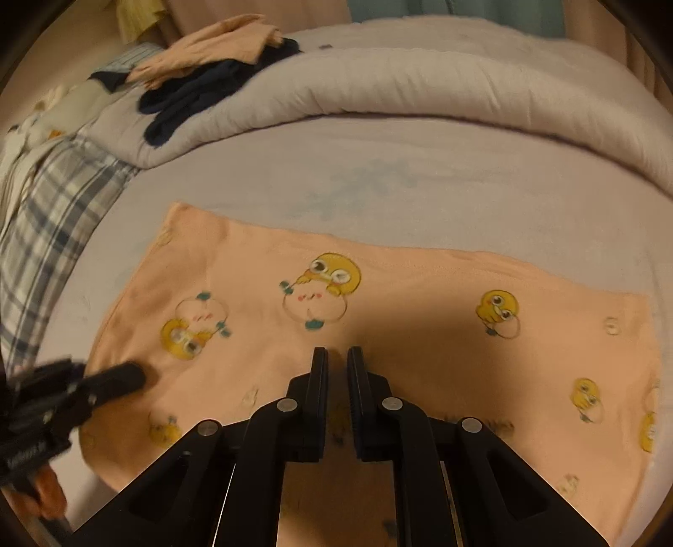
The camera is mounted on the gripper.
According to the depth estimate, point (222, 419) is 11 cm from the camera.
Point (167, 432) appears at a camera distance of 11 cm.
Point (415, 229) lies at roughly 15 cm from the camera.
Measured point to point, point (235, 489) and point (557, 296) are 15 cm apart.
